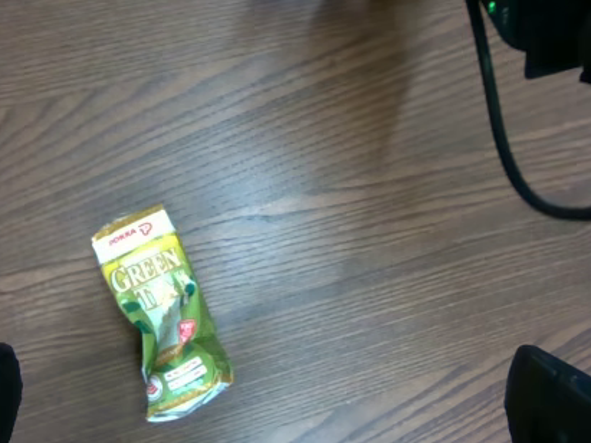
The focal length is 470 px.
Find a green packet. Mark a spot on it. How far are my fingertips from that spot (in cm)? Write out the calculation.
Where the fingertips would meet: at (251, 371), depth ≈ 9.5 cm
Green packet: at (144, 262), depth ≈ 30.2 cm
Forward = object depth − fingertip depth = 30.2 − 9.5 = 20.7 cm
Right of the fingertips ≈ -7.1 cm
Down from the fingertips ≈ 0.3 cm
Total distance = √(forward² + right² + down²) = √(20.7² + (-7.1)² + 0.3²) = 21.9 cm
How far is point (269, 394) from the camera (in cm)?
34.3
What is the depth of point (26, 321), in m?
0.329
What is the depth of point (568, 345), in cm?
37.9
